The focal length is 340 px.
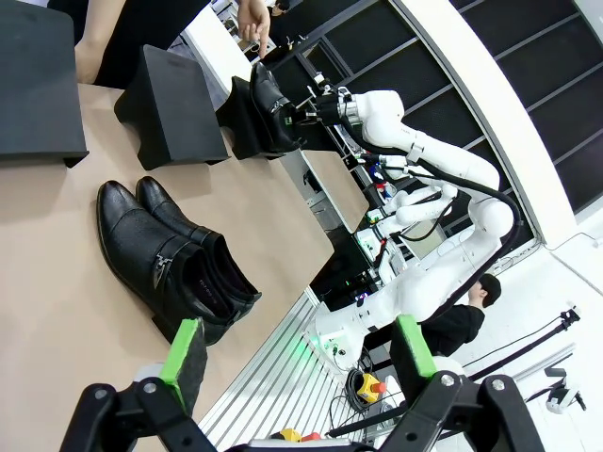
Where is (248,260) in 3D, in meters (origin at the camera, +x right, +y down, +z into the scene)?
(-0.112, 0.062, 0.717)

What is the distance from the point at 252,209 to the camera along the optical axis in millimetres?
856

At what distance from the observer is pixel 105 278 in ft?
1.295

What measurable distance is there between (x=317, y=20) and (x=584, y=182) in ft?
13.294

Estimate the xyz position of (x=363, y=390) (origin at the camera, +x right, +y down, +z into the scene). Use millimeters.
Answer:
(206, 528, 1039)

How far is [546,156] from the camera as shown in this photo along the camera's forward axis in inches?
128.69

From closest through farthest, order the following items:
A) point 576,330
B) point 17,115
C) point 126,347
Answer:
point 17,115 → point 126,347 → point 576,330

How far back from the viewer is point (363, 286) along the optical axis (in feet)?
9.288

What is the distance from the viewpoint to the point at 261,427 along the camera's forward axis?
0.655 m

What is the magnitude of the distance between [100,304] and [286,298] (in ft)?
1.520

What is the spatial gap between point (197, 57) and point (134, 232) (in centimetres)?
98.2

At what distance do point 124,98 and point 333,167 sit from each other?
2076 millimetres

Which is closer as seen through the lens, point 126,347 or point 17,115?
point 17,115

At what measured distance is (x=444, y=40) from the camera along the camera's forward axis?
342.4 cm

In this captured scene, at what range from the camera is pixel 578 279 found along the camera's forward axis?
2.433 meters

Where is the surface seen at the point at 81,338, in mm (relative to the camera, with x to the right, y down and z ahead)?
(-251, 123, 321)

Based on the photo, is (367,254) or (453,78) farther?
(453,78)

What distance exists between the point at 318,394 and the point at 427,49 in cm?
422.9

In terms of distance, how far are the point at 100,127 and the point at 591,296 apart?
3278 mm

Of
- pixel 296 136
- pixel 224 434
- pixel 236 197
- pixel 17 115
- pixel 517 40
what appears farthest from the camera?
pixel 517 40

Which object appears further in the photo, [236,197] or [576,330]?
[576,330]

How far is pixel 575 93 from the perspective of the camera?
2923mm

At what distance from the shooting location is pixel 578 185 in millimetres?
3162
